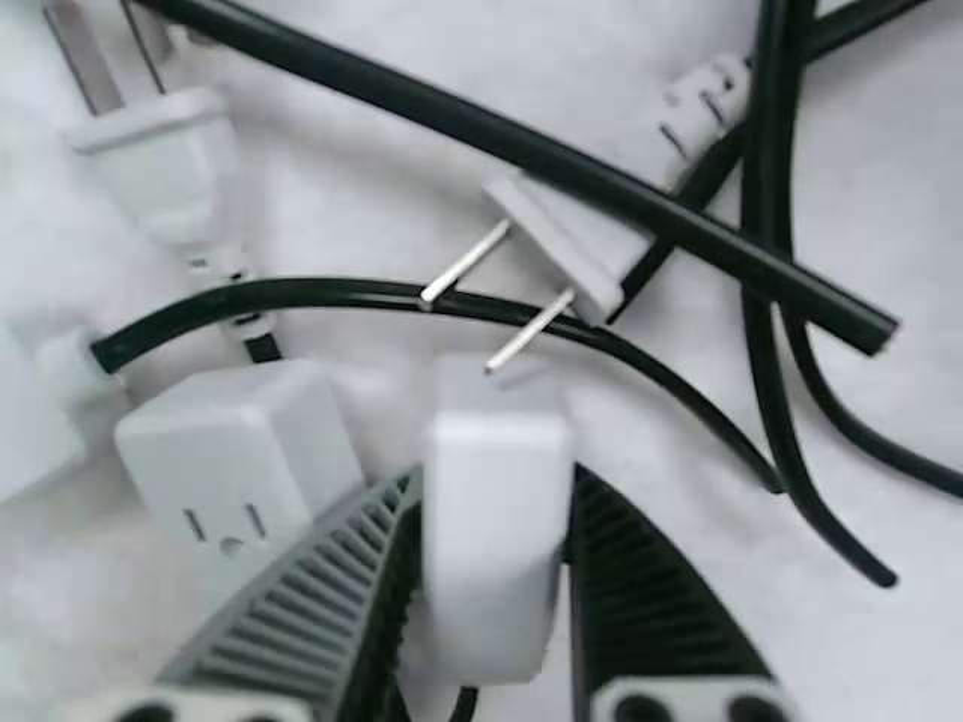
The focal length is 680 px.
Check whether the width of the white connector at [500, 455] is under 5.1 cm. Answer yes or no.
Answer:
yes
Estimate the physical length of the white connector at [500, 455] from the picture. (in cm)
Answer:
5.2
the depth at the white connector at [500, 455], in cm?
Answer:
9.5
